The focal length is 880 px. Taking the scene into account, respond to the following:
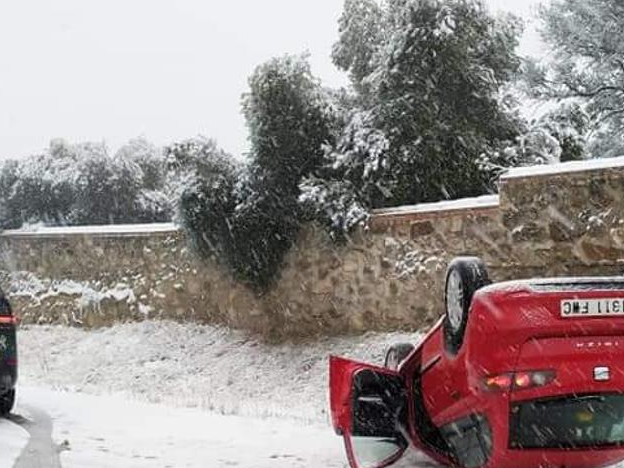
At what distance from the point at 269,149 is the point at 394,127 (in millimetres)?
2281

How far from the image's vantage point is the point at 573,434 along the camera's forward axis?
16.6 ft

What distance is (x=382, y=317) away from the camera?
43.9ft

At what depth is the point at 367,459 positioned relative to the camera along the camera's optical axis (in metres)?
6.37

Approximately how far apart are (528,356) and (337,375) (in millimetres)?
2063

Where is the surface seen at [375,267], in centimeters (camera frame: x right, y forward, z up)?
(99, 1353, -52)

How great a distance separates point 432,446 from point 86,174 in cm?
1984

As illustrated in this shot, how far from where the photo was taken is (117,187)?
987 inches

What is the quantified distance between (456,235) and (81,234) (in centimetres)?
1057

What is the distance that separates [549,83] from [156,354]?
1158cm

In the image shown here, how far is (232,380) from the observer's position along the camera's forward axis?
14.3m

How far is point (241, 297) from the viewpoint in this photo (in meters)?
16.0

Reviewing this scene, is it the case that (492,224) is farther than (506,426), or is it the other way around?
(492,224)

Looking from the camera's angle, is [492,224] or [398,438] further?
[492,224]

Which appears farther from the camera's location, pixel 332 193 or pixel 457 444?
pixel 332 193

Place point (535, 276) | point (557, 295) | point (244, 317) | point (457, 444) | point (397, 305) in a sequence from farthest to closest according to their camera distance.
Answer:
point (244, 317) → point (397, 305) → point (535, 276) → point (457, 444) → point (557, 295)

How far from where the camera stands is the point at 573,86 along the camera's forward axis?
21.0 metres

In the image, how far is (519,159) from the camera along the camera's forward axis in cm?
1468

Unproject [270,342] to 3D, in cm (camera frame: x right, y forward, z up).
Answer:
(-71, 1510, -187)

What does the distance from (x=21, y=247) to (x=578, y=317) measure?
18.8 m

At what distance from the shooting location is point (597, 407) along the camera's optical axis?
5.00 meters

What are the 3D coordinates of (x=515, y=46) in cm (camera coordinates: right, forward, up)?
(361, 1550, 331)

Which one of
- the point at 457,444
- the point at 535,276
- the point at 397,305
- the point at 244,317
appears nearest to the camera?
the point at 457,444
